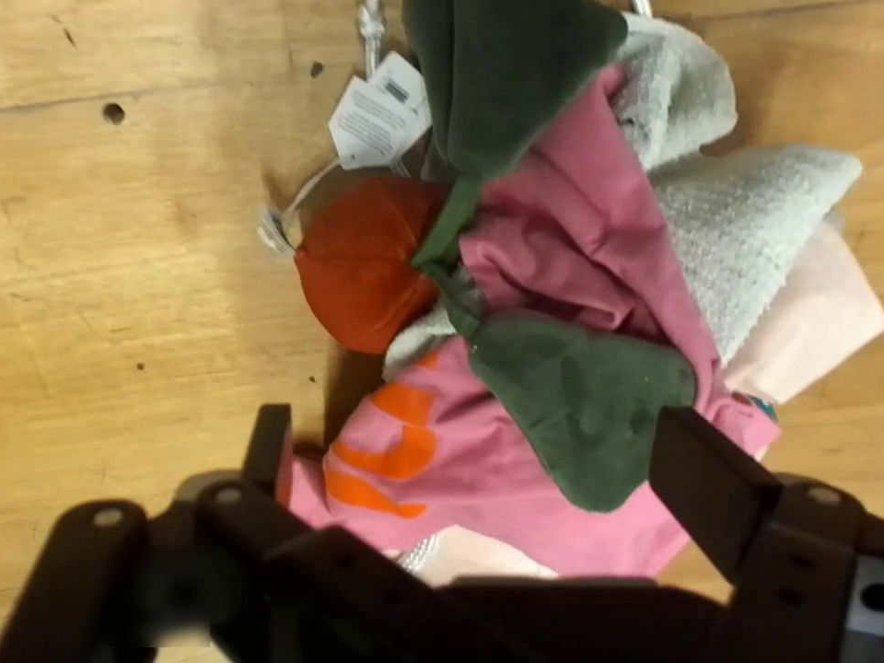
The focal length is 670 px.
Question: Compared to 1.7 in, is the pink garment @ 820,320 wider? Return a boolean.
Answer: True

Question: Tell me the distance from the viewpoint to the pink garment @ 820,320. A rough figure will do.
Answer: Approx. 0.27 m

